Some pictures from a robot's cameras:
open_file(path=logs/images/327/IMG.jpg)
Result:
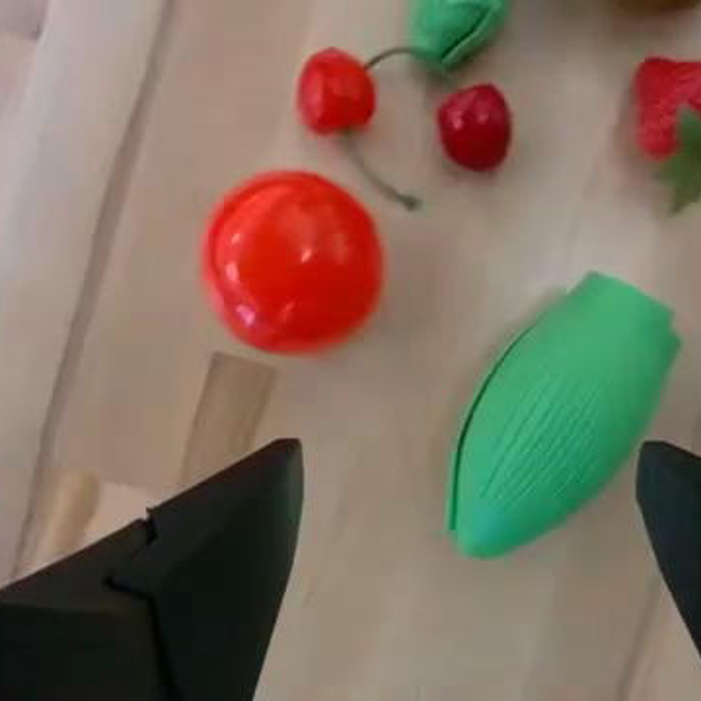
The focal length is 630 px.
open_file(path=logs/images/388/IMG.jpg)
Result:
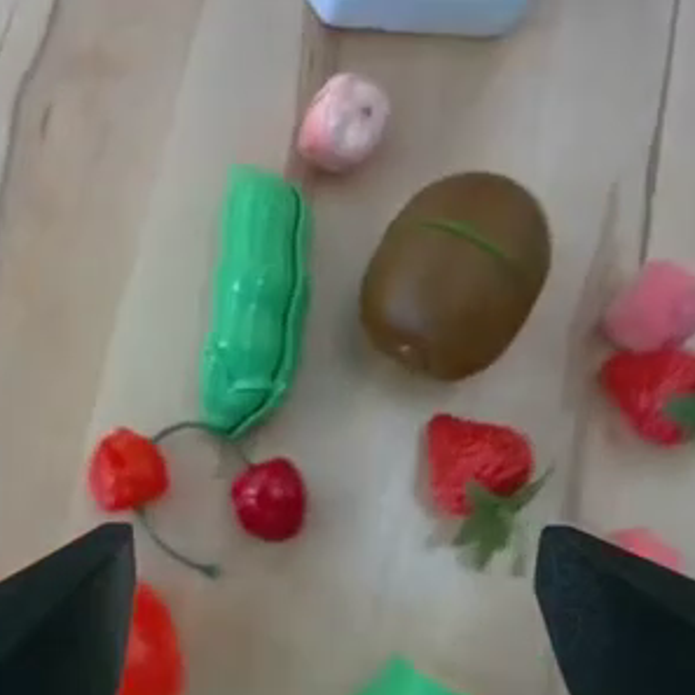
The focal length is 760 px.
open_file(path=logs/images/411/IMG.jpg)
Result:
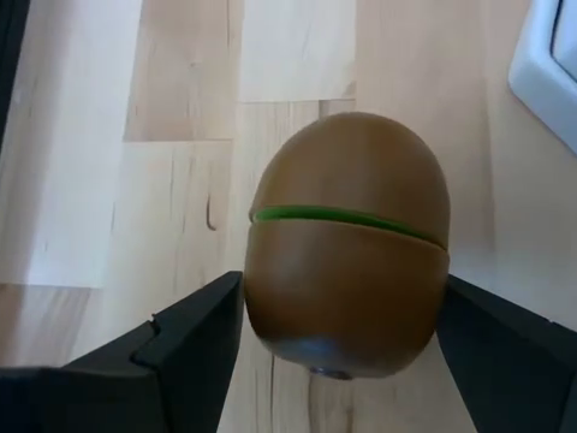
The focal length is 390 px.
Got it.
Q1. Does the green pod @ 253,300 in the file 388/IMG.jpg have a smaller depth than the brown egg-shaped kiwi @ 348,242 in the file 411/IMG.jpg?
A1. no

